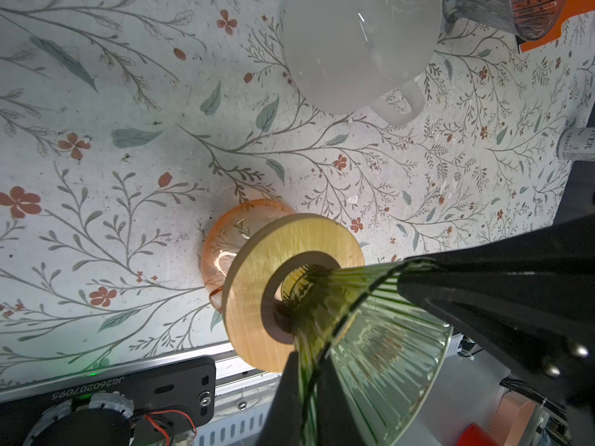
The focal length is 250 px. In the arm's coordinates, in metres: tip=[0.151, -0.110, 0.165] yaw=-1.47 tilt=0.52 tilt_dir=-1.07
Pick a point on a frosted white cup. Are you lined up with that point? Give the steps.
Frosted white cup: at (356, 54)
Where the gripper would land: (257, 293)
Gap right in the image ≈ 0.076 m
Gap up in the image ≈ 0.129 m
Image right, in the arm's axes = (cos(yaw), sin(yaw)) = (cos(-1.47), sin(-1.47)) = (0.101, -0.995)
Image up, in the arm's axes = (-sin(yaw), cos(yaw)) = (0.995, 0.101)
Move = gap right · image right + gap up · image up = 0.076 · (0.101, -0.995) + 0.129 · (0.995, 0.101) = (0.136, -0.063) m
Target = tip + move = (0.151, -0.110) + (0.136, -0.063) = (0.287, -0.173) m
Distance to move = √(0.136² + (-0.063)²) = 0.150 m
Lined up (within 0.02 m)? 0.150 ≥ 0.02, so no
